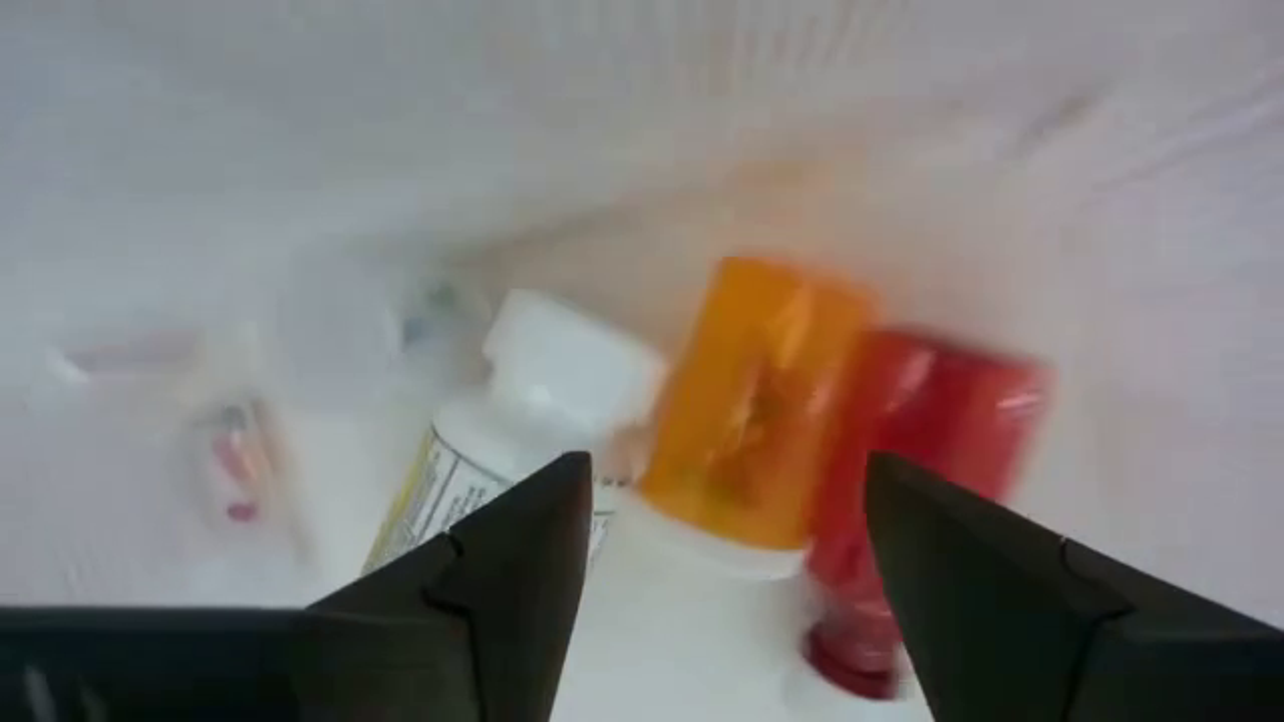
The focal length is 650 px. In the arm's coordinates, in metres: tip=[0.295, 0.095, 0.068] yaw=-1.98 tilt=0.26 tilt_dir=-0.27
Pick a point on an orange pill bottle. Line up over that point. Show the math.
Orange pill bottle: pixel (753, 402)
Going straight down, the gripper lands at: (697, 426)
Offset right in the picture ≈ 0.013 m
Offset up in the picture ≈ 0.006 m
Picture right, in the arm's axes = (cos(yaw), sin(yaw)) = (cos(-1.98), sin(-1.98)) = (-0.398, -0.917)
Picture up, in the arm's axes = (-sin(yaw), cos(yaw)) = (0.917, -0.398)
Move = offset right × picture right + offset up × picture up = 0.013 × (-0.398, -0.917) + 0.006 × (0.917, -0.398) = (0.000, -0.014) m
Target = tip + move = (0.295, 0.095) + (0.000, -0.014) = (0.295, 0.081) m
Length of the move = √(0.000² + (-0.014)²) = 0.014 m
Already lined up (within 0.02 m)? 0.014 < 0.02, so yes
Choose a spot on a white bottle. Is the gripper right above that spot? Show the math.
White bottle: pixel (518, 416)
Going straight down, the gripper lands at: (697, 426)
Offset right in the picture ≈ -0.042 m
Offset up in the picture ≈ 0.004 m
Picture right, in the arm's axes = (cos(yaw), sin(yaw)) = (cos(-1.98), sin(-1.98)) = (-0.398, -0.917)
Picture up, in the arm's axes = (-sin(yaw), cos(yaw)) = (0.917, -0.398)
Move = offset right × picture right + offset up × picture up = -0.042 × (-0.398, -0.917) + 0.004 × (0.917, -0.398) = (0.020, 0.037) m
Target = tip + move = (0.295, 0.095) + (0.020, 0.037) = (0.315, 0.132) m
Length of the move = √(0.020² + 0.037²) = 0.042 m
Lined up (within 0.02 m)? 0.042 ≥ 0.02, so no
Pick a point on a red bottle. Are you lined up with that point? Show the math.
Red bottle: pixel (927, 408)
Going straight down, the gripper lands at: (697, 426)
Offset right in the picture ≈ 0.054 m
Offset up in the picture ≈ 0.005 m
Picture right, in the arm's axes = (cos(yaw), sin(yaw)) = (cos(-1.98), sin(-1.98)) = (-0.398, -0.917)
Picture up, in the arm's axes = (-sin(yaw), cos(yaw)) = (0.917, -0.398)
Move = offset right × picture right + offset up × picture up = 0.054 × (-0.398, -0.917) + 0.005 × (0.917, -0.398) = (-0.017, -0.052) m
Target = tip + move = (0.295, 0.095) + (-0.017, -0.052) = (0.278, 0.043) m
Length of the move = √((-0.017)² + (-0.052)²) = 0.055 m
Lined up (within 0.02 m)? 0.055 ≥ 0.02, so no
